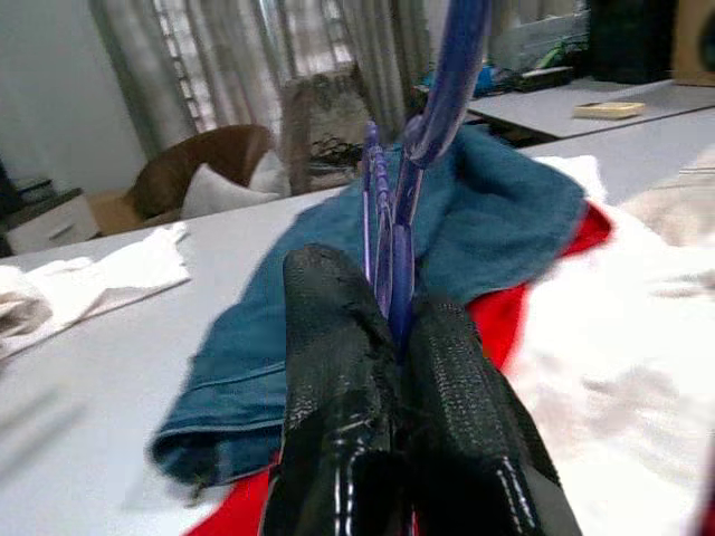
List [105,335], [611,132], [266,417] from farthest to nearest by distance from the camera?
[611,132], [105,335], [266,417]

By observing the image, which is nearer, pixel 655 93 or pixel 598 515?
pixel 598 515

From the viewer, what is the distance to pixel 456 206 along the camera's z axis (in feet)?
1.027

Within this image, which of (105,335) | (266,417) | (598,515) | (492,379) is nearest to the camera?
(492,379)

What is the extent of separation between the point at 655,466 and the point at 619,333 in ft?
0.199

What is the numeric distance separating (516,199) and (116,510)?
0.302 metres

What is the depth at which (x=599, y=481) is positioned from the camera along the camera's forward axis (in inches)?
6.45

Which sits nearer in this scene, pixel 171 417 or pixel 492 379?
pixel 492 379

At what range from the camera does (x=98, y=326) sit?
47.5 centimetres

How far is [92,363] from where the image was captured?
1.333 feet

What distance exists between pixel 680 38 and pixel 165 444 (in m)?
1.125

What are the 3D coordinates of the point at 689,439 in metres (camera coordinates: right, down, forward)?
(0.120, 0.062, 0.166)

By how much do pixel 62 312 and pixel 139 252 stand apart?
0.156 m

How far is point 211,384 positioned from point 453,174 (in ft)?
0.690

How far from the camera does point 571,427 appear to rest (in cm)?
18.0

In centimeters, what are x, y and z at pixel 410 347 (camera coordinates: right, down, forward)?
(0.9, 1.3, 7.6)

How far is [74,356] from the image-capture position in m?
0.427

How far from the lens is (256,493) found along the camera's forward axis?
0.714ft

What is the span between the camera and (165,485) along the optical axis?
0.260 m

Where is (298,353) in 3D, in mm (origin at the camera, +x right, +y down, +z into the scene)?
(-9, 13, 68)

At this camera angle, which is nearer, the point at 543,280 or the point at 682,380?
the point at 682,380

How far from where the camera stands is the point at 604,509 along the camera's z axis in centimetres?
15.7

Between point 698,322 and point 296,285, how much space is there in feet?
0.623
